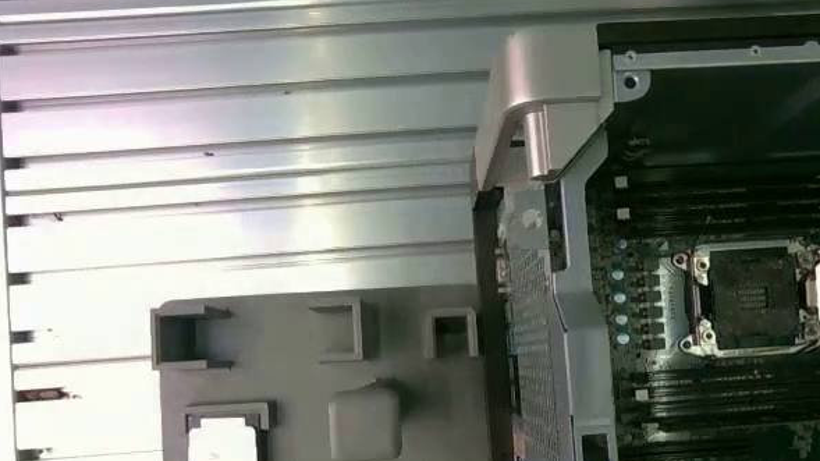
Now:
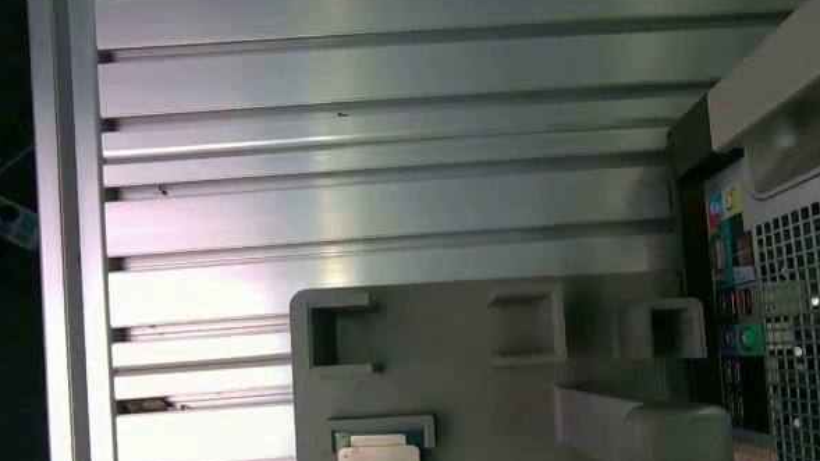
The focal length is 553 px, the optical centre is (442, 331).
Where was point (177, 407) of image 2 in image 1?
[70, 396]
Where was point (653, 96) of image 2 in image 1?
[465, 138]
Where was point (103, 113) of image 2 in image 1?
[6, 154]
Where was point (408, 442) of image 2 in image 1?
[247, 424]
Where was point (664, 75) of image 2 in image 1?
[474, 121]
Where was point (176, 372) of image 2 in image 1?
[68, 367]
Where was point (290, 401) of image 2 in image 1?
[158, 391]
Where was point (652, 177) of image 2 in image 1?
[462, 206]
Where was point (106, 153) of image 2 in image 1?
[8, 187]
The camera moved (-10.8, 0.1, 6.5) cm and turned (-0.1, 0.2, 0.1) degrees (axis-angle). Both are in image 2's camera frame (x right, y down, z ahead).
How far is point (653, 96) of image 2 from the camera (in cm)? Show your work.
Match in image 1: (465, 138)
Lens distortion: small
With the camera's turn undone = (465, 138) rotated by (0.1, -0.2, -0.1) degrees = (463, 137)
Disparity in x = 463 − 653 = -190 px
Pixels from centre = 463 − 442 = 21 px
Depth = (focal length × move right − pixels from centre × move ahead) / disparity = (553 × (-10.8) − 21 × 6.5) / (-190) = (-5972.4 − 136.5) / (-190) = -6108.9 / (-190) = 32.2 cm
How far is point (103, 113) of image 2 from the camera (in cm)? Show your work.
Match in image 1: (6, 154)
Lens distortion: small
With the camera's turn undone = (6, 154) rotated by (0.1, -0.2, -0.1) degrees = (2, 153)
Disparity in x = 2 − 103 = -101 px
Pixels from centre = 2 − 442 = -440 px
Depth = (focal length × move right − pixels from centre × move ahead) / disparity = (553 × (-10.8) − (-440) × 6.5) / (-101) = (-5972.4 − (-2860)) / (-101) = -3112.4 / (-101) = 30.8 cm
